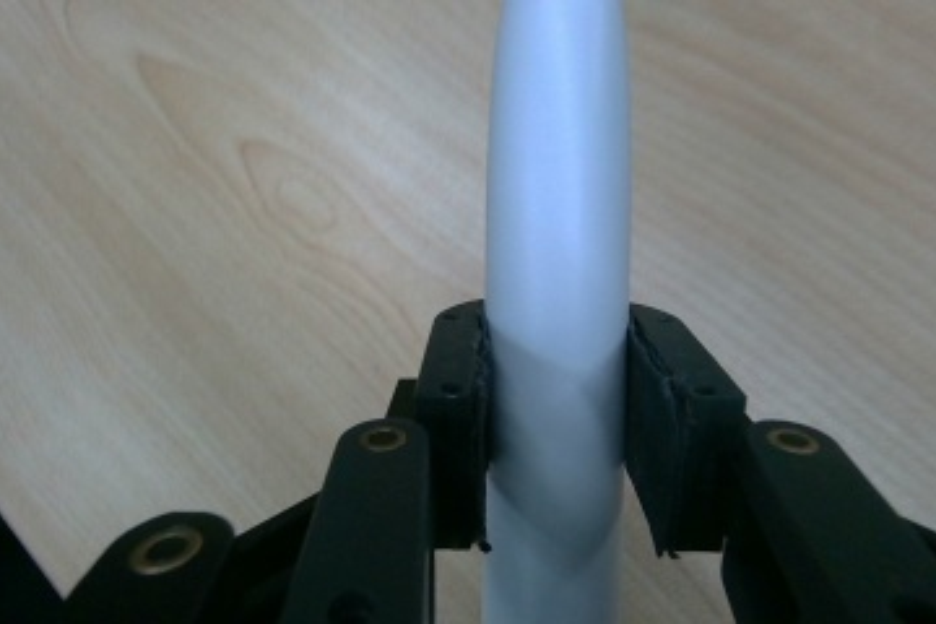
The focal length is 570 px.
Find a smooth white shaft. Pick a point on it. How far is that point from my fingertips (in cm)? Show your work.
Where the fingertips would meet: pixel (548, 344), depth ≈ 11.2 cm
Smooth white shaft: pixel (560, 126), depth ≈ 8.5 cm
Ahead = object depth − fingertip depth = 8.5 − 11.2 = -2.7 cm
Right of the fingertips ≈ 0.0 cm
Down from the fingertips ≈ -3.4 cm
Total distance = √(ahead² + right² + down²) = √((-2.7)² + 0.0² + (-3.4)²) = 4.3 cm
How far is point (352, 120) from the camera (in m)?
0.18
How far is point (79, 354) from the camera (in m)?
0.18
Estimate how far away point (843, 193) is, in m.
0.16
